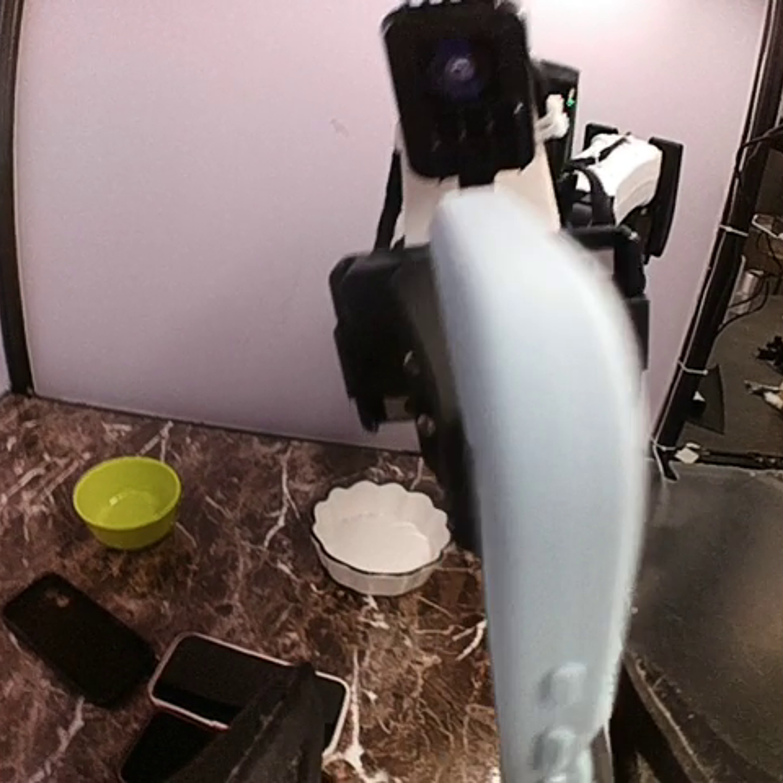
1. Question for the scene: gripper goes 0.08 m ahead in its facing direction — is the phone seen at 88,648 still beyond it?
yes
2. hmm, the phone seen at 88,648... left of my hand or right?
left
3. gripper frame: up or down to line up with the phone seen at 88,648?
down
